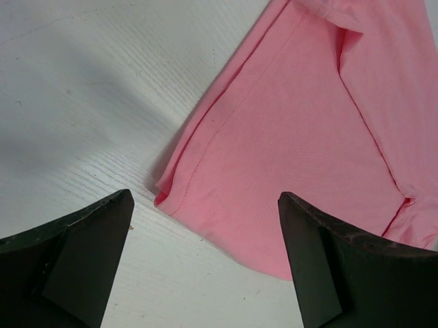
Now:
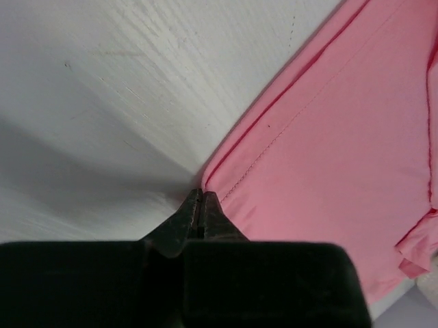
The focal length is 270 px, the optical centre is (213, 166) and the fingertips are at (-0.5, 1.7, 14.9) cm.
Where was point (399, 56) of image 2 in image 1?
[309, 66]
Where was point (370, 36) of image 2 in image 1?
[277, 54]
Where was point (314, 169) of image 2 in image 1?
[263, 158]
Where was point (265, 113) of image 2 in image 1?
[208, 112]
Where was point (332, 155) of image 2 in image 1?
[277, 146]
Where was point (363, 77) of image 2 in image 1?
[282, 83]
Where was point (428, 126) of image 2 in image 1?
[363, 119]
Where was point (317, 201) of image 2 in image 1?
[276, 188]
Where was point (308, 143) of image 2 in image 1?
[251, 135]
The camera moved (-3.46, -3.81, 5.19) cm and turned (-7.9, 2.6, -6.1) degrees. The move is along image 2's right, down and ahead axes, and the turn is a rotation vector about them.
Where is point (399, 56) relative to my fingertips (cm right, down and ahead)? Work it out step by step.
Same point in image 1: (309, 66)
Lens distortion: small
Corrected for the turn = (309, 66) rotated by (7.9, -2.6, 6.1) degrees = (313, 34)
Shift in x = 313 - 399 = -86 px
Pixels from centre = 313 - 213 = 100 px
Depth = (focal length · move right - pixels from centre · move ahead) / shift = (270 · (-3.46) - 100 · 5.19) / (-86) = (-934.2 - 519) / (-86) = -1453.2 / (-86) = 16.9 cm
Right of the camera ≈ 11.8 cm
Down from the camera ≈ -7.0 cm
Offset = (right, down, depth) - fingertips = (11.8, -7.0, 16.9) - (-0.5, 1.7, 14.9) = (12.3, -8.7, 2.0) cm
Would the fingertips close on that exact spot? no
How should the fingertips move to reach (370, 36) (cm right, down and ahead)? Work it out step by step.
Same point in image 1: (277, 54)
Lens distortion: small
Corrected for the turn = (277, 54) rotated by (7.9, -2.6, 6.1) degrees = (282, 17)
Shift in x = 282 - 370 = -88 px
Pixels from centre = 282 - 213 = 69 px
Depth = (focal length · move right - pixels from centre · move ahead) / shift = (270 · (-3.46) - 69 · 5.19) / (-88) = (-934.2 - 358.11) / (-88) = -1292.31 / (-88) = 14.7 cm
Right of the camera ≈ 8.7 cm
Down from the camera ≈ -7.2 cm
Offset = (right, down, depth) - fingertips = (8.7, -7.2, 14.7) - (-0.5, 1.7, 14.9) = (9.2, -8.9, -0.2) cm
Would the fingertips close on that exact spot? no
